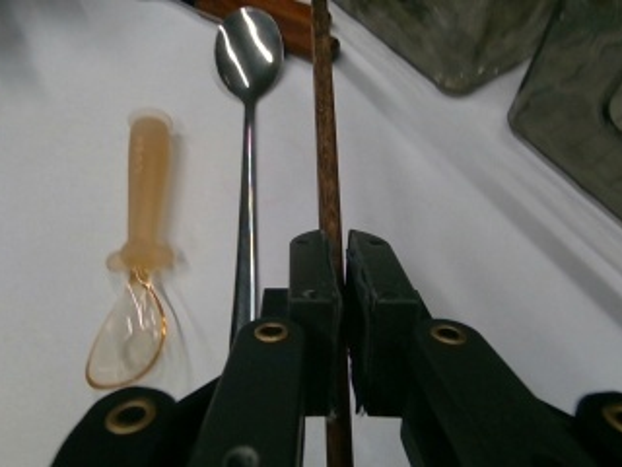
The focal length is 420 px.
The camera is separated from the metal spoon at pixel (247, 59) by 0.213 metres.
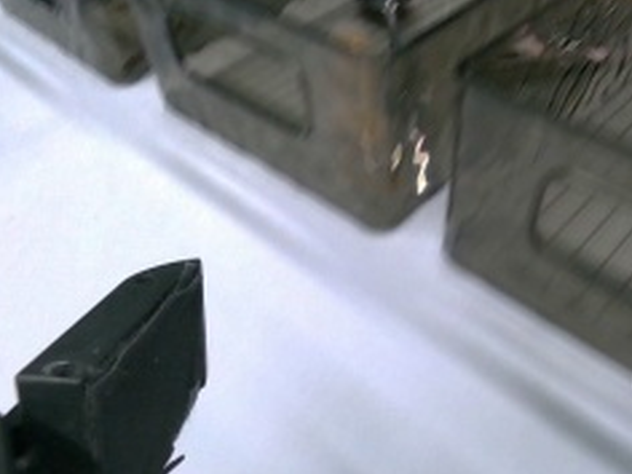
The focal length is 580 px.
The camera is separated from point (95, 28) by 0.299 metres.
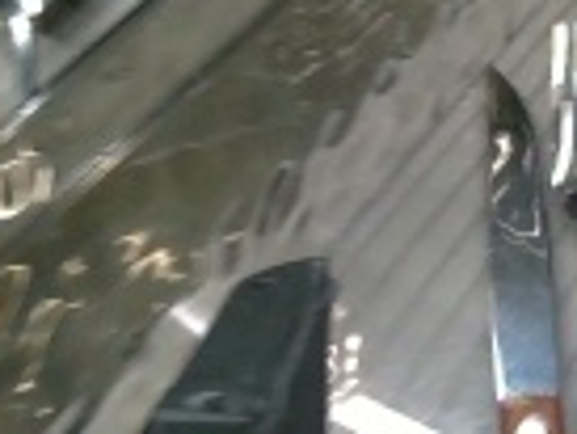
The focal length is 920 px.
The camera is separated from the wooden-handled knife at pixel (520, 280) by 0.211 metres.
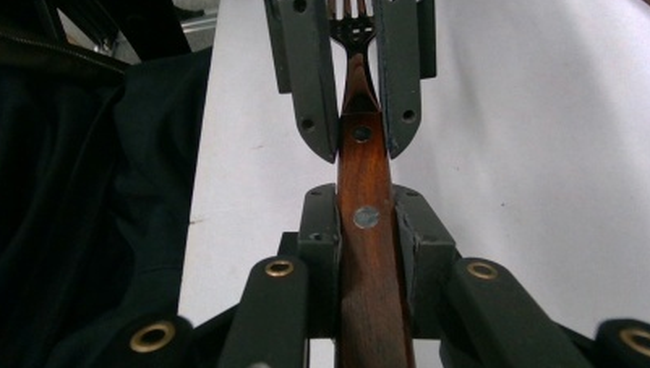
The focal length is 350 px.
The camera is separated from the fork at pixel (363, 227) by 0.073 metres.
